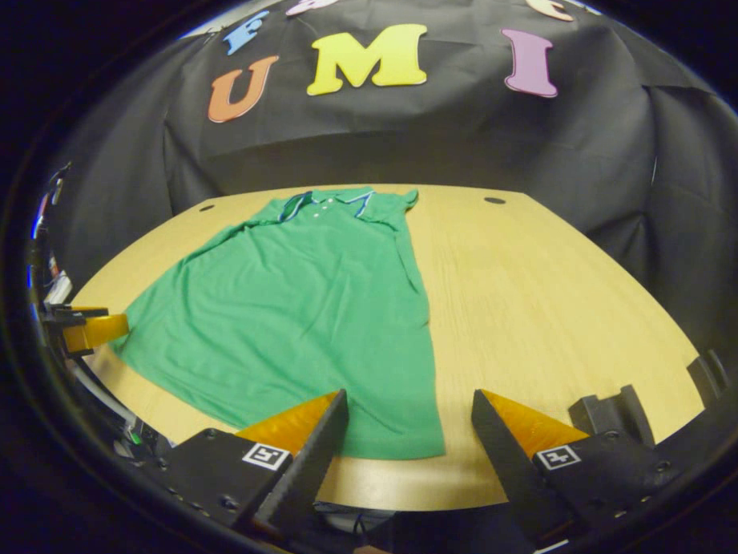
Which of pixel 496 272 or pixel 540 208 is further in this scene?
pixel 540 208

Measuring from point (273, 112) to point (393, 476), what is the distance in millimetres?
928

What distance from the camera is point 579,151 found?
1.509 ft

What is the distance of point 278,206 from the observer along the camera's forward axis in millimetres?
552

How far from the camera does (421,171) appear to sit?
660 mm

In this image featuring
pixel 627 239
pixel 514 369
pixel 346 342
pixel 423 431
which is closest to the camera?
pixel 423 431

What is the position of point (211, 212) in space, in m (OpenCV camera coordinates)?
(-0.476, -0.213, 0.635)

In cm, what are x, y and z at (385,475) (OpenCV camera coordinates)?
(0.3, 14.8, 12.1)

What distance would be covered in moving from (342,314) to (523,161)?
687 mm

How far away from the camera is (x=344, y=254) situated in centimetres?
35.4

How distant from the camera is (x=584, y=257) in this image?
30.8 cm

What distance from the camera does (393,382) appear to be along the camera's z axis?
0.19 m

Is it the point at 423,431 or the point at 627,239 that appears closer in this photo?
the point at 423,431

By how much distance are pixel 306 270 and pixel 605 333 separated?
0.37m

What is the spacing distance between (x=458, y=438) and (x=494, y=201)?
582mm

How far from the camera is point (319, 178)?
0.72m

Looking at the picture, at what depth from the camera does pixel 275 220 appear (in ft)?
1.55

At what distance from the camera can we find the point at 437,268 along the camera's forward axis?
313mm

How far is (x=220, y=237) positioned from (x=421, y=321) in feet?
1.33

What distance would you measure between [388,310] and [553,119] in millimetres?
749

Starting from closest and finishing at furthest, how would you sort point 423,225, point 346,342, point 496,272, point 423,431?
point 423,431, point 346,342, point 496,272, point 423,225

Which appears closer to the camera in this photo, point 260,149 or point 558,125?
point 558,125

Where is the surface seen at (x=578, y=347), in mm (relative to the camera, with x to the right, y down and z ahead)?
(201, 79, 179)
